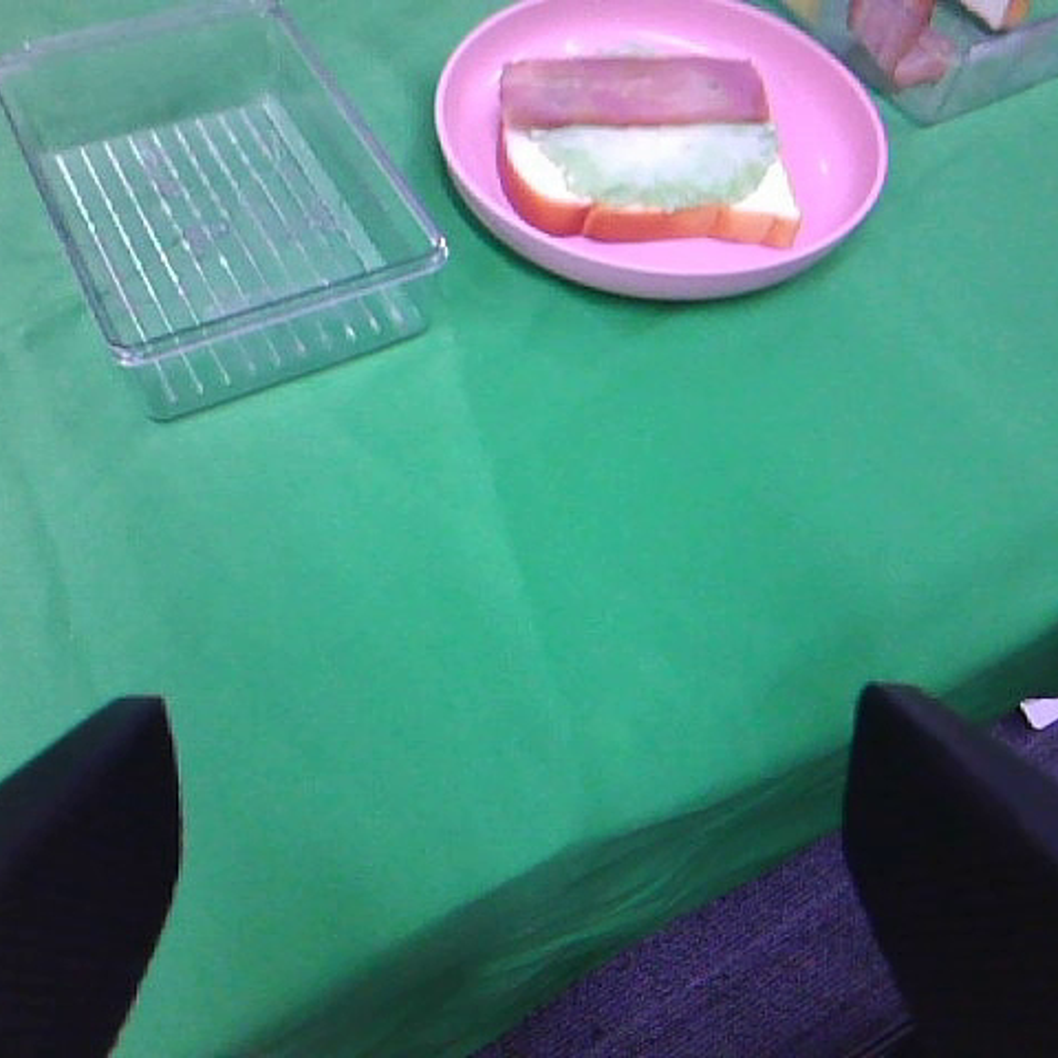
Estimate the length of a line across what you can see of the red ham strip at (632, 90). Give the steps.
Real size ≈ 12.6 cm
Opposite edges: (501, 93), (763, 88)
Size in the image = √((763 − 501)² + (93 − 88)²) = 262 px
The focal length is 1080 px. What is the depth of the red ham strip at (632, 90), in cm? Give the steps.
Depth = focal length × real size / size in the image = 1080 × 12.6 / 262 = 51.9 cm
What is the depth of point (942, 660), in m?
0.398
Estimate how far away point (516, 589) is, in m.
0.398
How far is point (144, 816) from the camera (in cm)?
10.9
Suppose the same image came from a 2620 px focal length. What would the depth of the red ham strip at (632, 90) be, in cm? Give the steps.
Depth = focal length × real size / size in the image = 2620 × 12.6 / 262 = 126.0 cm
